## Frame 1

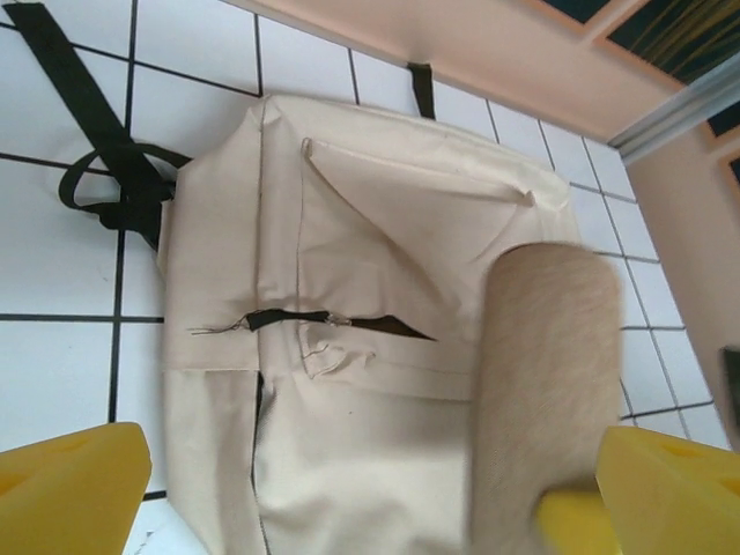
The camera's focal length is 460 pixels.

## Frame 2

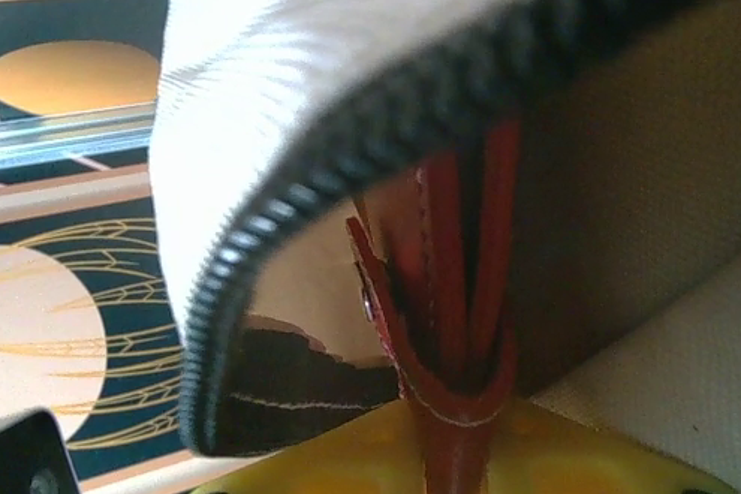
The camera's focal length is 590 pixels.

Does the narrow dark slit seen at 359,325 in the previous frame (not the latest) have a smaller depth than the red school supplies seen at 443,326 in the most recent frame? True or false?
false

